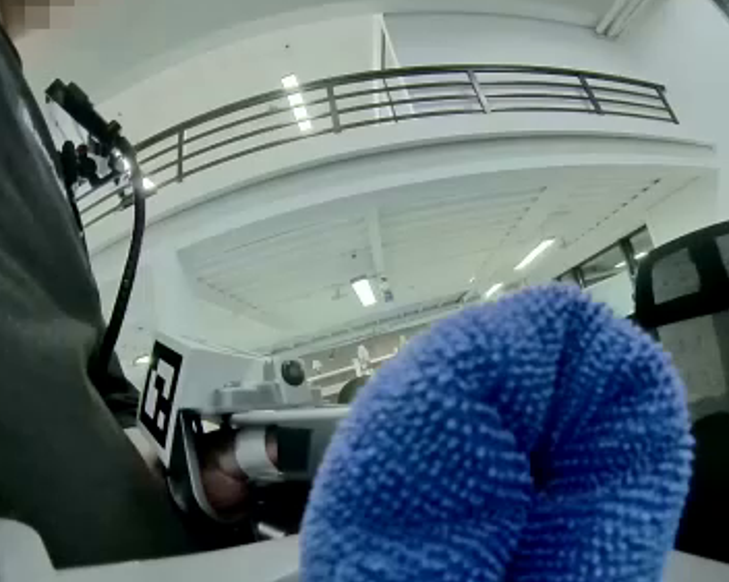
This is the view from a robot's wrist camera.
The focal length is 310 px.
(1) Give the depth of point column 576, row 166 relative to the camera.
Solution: 2215 millimetres from the camera.
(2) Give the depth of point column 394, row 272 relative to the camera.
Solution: 4205 millimetres from the camera.
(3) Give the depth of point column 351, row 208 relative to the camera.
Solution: 2357 millimetres from the camera.
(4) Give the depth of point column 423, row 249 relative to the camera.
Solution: 3804 millimetres from the camera.
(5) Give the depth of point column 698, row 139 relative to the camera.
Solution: 2126 millimetres from the camera.
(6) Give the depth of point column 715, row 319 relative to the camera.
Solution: 379 millimetres from the camera.
